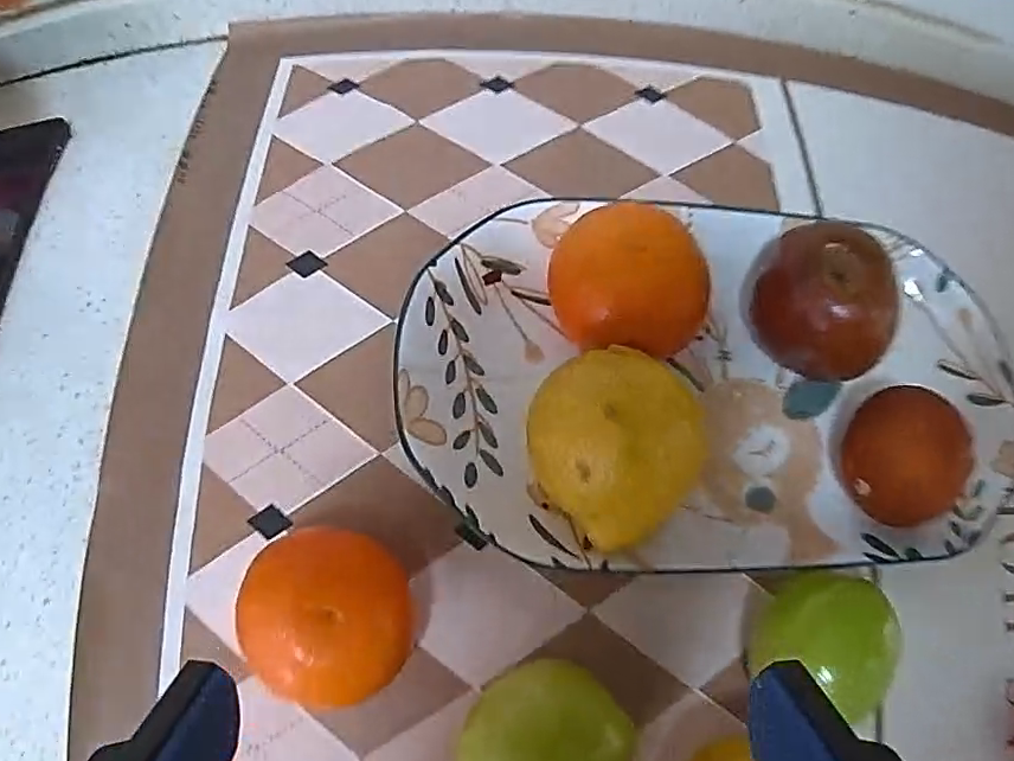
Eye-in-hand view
Should I advise someone starting from the green fruit @ x=546, y=744 to search to the left in the image for the red apple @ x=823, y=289?

no

Suppose the red apple gets bumped leftward in the photo. Does that move it toward the centre?

yes

Pushing a blind up over this picture from the bottom, which disappears first: the red apple or the green fruit @ x=546, y=744?

the green fruit

